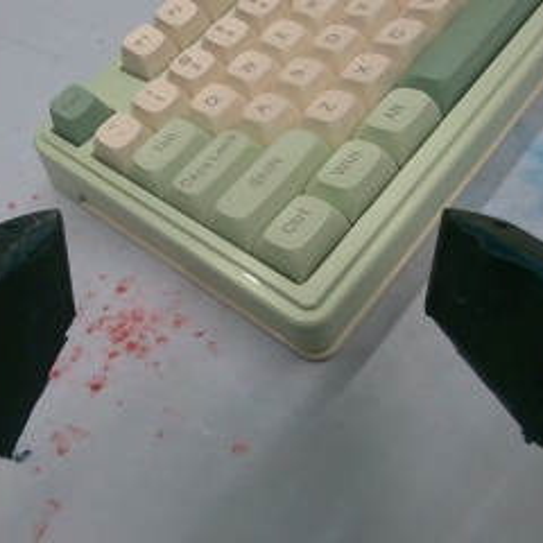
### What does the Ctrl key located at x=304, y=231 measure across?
2.2 centimeters

